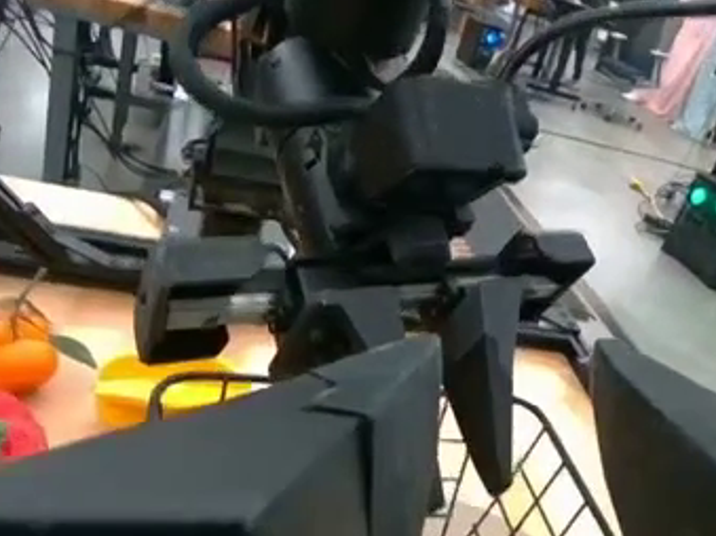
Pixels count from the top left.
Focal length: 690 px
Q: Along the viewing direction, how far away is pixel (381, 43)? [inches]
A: 11.4 inches.
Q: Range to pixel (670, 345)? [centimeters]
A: 254.1 centimeters.
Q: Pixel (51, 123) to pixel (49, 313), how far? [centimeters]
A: 141.8 centimeters.
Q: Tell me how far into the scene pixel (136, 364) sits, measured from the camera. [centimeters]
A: 47.5 centimeters.
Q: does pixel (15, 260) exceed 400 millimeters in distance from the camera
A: Yep.
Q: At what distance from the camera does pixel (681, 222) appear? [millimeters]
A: 3404 millimeters.
